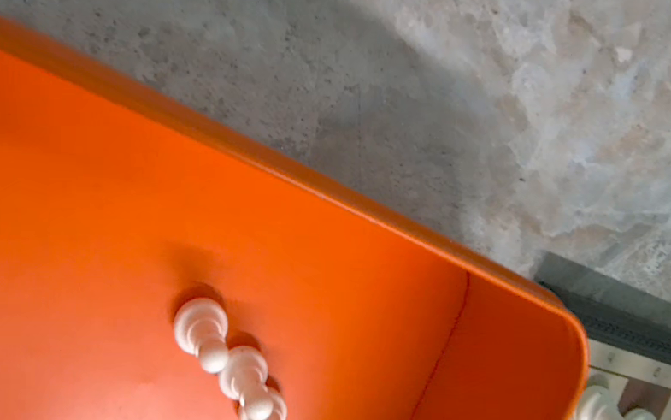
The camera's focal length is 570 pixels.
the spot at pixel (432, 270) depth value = 202 mm
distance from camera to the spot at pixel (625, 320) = 237 mm
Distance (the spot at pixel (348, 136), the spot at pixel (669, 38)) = 136 mm
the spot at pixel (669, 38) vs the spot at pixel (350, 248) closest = The spot at pixel (350, 248)
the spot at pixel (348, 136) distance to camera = 181 mm
